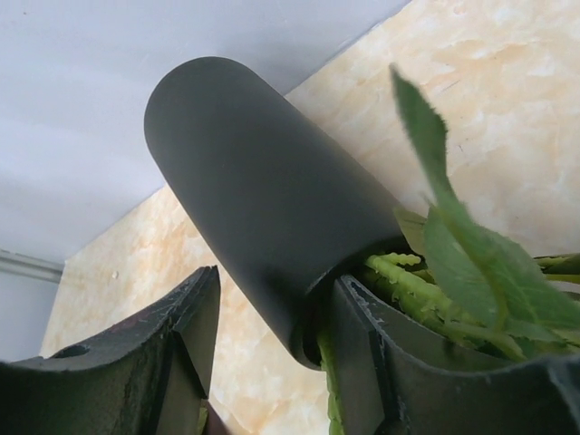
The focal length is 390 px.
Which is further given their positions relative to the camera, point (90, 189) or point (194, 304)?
point (90, 189)

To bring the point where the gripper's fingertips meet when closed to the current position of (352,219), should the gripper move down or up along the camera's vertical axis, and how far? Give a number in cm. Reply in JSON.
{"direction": "up", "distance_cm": 2.1}

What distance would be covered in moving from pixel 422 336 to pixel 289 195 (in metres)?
0.091

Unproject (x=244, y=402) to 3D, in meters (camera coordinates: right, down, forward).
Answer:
(-0.028, 0.115, 0.241)

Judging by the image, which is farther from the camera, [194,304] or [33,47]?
[33,47]

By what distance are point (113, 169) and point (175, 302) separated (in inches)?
15.48

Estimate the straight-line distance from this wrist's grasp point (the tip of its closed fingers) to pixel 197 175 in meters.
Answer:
0.079

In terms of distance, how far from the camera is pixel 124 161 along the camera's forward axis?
0.431 metres

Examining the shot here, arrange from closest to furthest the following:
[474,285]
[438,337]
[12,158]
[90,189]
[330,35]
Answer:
1. [438,337]
2. [474,285]
3. [330,35]
4. [12,158]
5. [90,189]

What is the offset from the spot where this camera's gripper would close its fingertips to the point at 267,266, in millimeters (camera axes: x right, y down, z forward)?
(-2, -2, 5)

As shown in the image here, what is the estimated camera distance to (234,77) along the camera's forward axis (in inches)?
9.46

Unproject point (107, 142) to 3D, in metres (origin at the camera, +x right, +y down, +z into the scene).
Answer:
(-0.191, -0.078, 0.404)

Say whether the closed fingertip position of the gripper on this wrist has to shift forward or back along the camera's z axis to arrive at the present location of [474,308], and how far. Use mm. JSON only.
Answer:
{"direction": "back", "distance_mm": 44}

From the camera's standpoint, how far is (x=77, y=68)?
0.315m

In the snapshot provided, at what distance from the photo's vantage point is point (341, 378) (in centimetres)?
12.2

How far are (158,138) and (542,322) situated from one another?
215 mm

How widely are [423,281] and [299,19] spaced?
0.220 meters

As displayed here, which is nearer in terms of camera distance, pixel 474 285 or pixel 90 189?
pixel 474 285

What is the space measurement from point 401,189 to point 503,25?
0.314ft

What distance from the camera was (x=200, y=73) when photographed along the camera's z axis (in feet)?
0.815

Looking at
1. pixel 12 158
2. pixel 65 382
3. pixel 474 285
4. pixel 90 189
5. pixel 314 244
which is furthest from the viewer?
pixel 90 189

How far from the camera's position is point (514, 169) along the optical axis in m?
0.169

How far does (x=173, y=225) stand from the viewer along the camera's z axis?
16.23 inches

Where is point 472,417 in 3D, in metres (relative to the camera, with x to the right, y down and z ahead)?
(0.022, 0.024, 0.046)

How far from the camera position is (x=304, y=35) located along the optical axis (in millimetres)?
284

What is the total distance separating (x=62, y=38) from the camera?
29.0 centimetres
